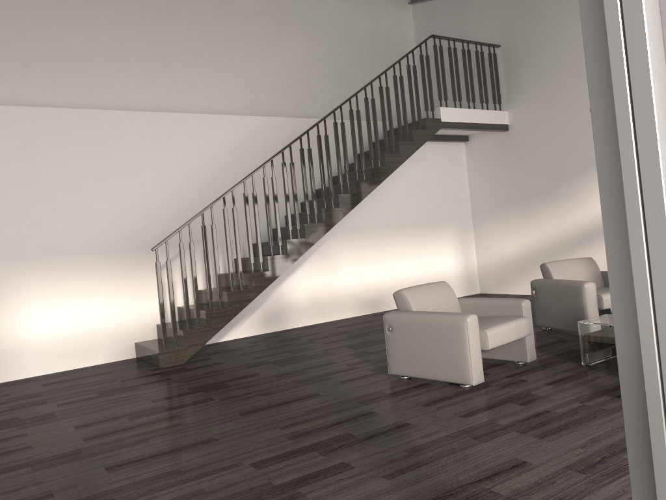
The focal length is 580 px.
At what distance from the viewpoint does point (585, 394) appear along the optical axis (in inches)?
150

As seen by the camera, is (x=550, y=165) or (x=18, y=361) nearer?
(x=18, y=361)

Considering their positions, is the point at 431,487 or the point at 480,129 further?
the point at 480,129

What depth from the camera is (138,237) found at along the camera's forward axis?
23.1 ft

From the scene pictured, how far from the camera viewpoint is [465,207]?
10136mm

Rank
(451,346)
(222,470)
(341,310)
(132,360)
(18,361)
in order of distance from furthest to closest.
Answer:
(341,310) > (132,360) > (18,361) > (451,346) > (222,470)

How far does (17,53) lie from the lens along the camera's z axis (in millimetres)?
7374

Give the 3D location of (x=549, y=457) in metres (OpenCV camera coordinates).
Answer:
(1.07, 1.14, 2.85)

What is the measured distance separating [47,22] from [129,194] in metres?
2.68

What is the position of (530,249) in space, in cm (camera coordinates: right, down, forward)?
(316, 35, 922)

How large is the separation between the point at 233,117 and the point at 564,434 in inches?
236

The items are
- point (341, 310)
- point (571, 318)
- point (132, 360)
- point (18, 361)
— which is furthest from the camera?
point (341, 310)

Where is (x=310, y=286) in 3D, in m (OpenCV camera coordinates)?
(-0.32, 0.84, 8.32)

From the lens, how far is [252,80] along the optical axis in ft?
30.1

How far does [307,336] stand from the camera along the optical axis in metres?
7.29

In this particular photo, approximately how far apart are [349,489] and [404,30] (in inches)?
385

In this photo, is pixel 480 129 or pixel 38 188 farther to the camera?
pixel 480 129

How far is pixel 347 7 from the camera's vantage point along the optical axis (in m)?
10.3

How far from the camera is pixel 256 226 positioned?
6.84 m

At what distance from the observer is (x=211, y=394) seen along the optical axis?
15.6 feet

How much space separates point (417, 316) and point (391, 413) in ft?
3.00

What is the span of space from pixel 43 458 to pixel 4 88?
17.8 ft

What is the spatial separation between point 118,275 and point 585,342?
16.9ft
